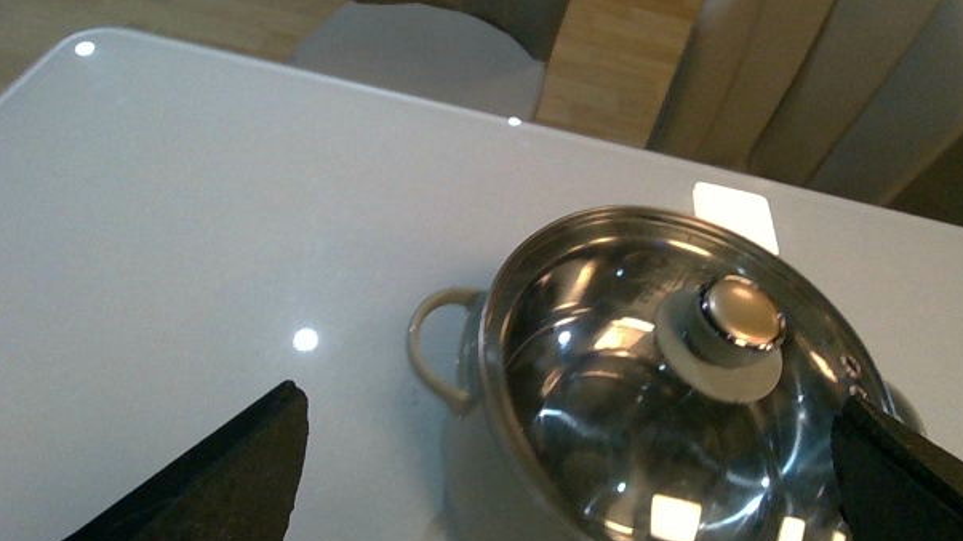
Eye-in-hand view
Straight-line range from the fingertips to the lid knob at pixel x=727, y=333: 22.3cm.
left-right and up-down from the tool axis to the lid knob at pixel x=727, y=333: 9.5cm right; 10.6cm down.
